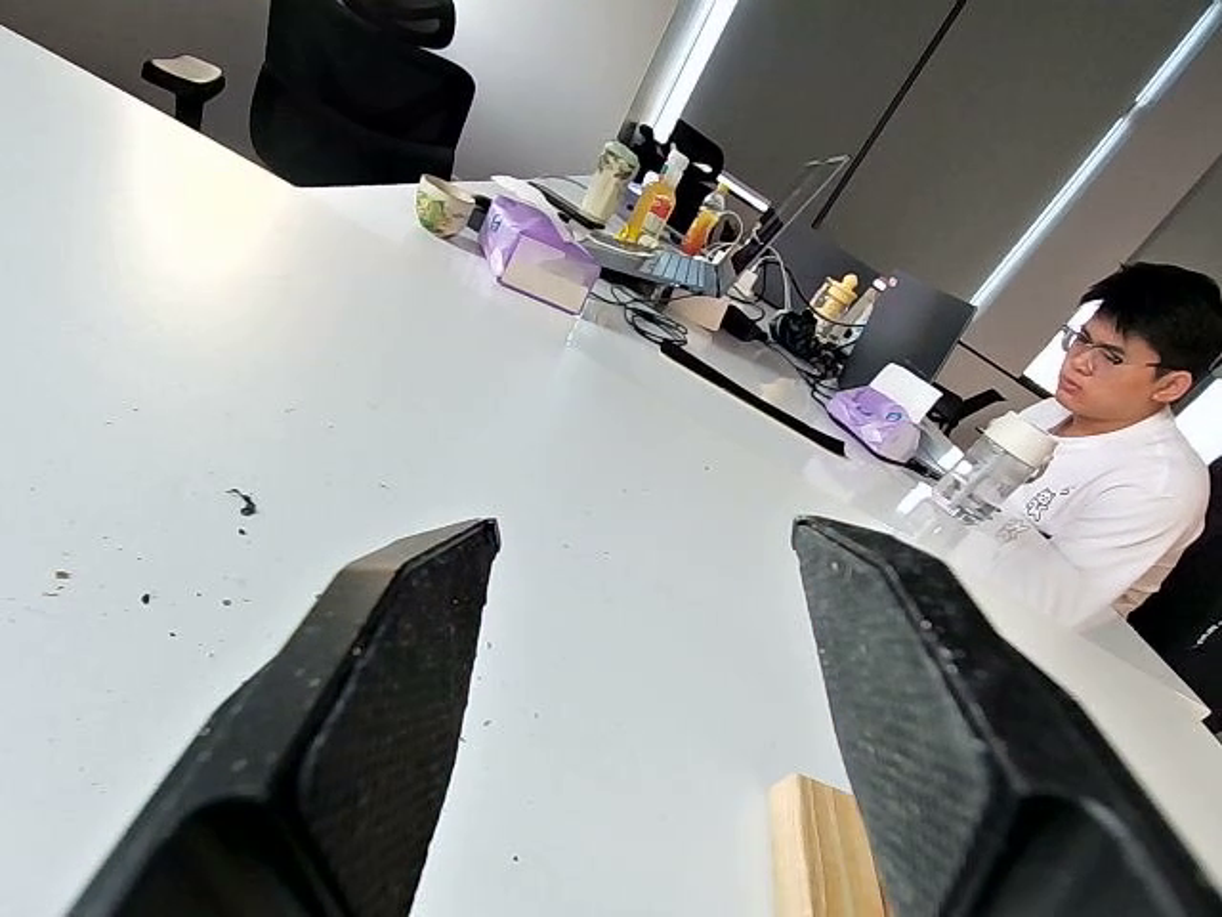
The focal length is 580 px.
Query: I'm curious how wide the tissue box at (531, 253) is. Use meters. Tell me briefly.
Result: The width of the tissue box at (531, 253) is 0.076 meters.
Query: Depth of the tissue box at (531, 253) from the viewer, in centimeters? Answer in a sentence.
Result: The camera is separated from the tissue box at (531, 253) by 56.9 centimeters.
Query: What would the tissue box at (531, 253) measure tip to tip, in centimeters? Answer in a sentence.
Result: In the real world, the longest dimension of the tissue box at (531, 253) is about 13.0 centimeters.
